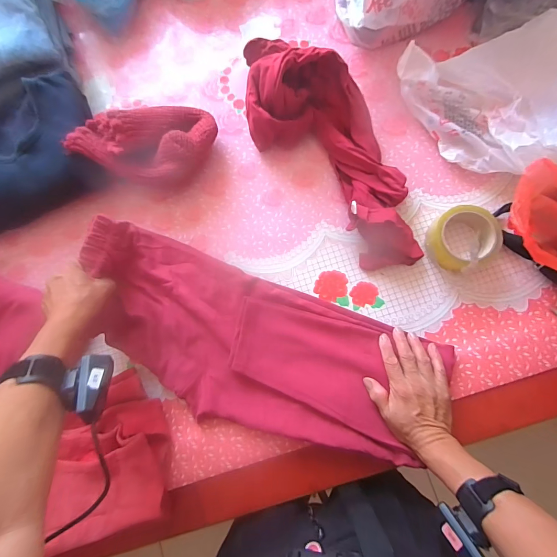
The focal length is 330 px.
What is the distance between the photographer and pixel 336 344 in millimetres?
521

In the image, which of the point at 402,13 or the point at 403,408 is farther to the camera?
the point at 402,13

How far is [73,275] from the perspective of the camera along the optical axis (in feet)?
1.50

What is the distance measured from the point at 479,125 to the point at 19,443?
0.73 metres

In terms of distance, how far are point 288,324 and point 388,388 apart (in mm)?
179

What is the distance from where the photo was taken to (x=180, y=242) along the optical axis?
573 mm

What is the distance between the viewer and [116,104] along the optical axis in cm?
64.3

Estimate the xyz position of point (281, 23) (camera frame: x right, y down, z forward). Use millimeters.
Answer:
(7, -501, 644)

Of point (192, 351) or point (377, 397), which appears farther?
point (192, 351)

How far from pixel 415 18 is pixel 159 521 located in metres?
0.92

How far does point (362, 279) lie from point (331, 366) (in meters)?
0.15

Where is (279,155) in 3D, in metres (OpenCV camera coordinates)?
(0.001, -0.225, 0.598)

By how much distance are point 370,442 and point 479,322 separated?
0.849 feet

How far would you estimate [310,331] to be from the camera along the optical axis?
1.732 feet

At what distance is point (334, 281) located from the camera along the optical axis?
55.8cm

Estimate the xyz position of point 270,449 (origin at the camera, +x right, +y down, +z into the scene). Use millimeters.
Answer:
(-12, 266, 509)

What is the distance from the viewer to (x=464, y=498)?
0.38m

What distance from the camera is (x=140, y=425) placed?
0.51 meters

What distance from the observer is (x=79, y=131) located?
0.55 meters

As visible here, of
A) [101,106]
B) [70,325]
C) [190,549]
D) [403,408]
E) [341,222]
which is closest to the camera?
[70,325]

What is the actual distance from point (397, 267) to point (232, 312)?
0.29 m

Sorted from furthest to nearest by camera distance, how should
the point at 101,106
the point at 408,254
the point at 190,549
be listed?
1. the point at 190,549
2. the point at 101,106
3. the point at 408,254
